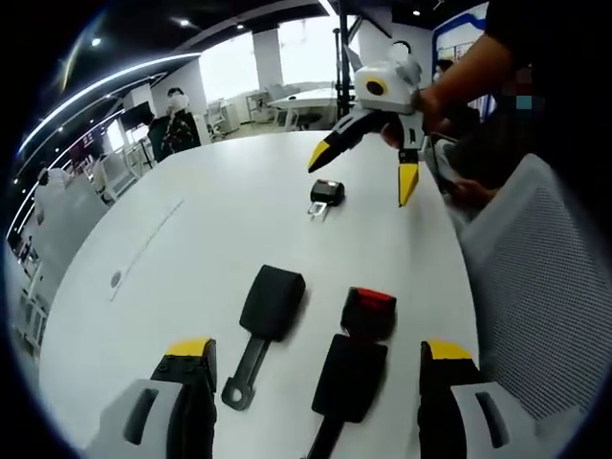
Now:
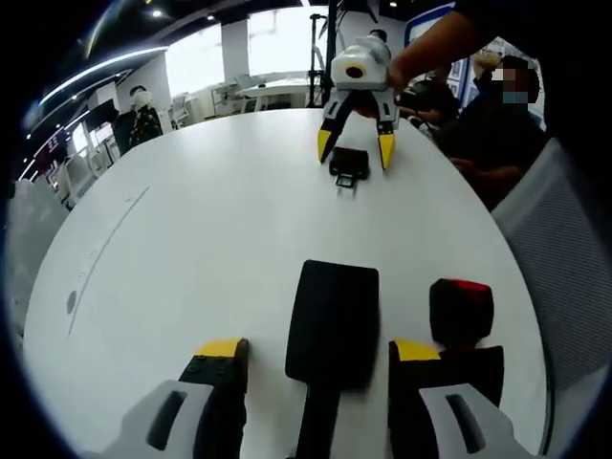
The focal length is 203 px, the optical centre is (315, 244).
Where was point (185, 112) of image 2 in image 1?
[221, 117]
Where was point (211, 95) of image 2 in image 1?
[246, 101]
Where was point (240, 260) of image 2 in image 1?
[240, 257]
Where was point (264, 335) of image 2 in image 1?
[243, 301]
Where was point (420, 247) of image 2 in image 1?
[362, 259]
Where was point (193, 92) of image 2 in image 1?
[228, 98]
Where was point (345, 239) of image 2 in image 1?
[307, 250]
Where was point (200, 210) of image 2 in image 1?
[221, 222]
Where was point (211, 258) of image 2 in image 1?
[224, 255]
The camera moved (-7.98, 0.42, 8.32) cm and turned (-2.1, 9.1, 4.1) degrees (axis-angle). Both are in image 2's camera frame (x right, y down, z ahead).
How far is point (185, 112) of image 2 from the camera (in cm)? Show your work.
Same point in image 1: (221, 117)
Lens distortion: too large to triangulate
Depth ≈ 275.0 cm
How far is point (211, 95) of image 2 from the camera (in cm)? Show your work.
Same point in image 1: (246, 101)
Lens distortion: too large to triangulate
Depth ≈ 291.8 cm
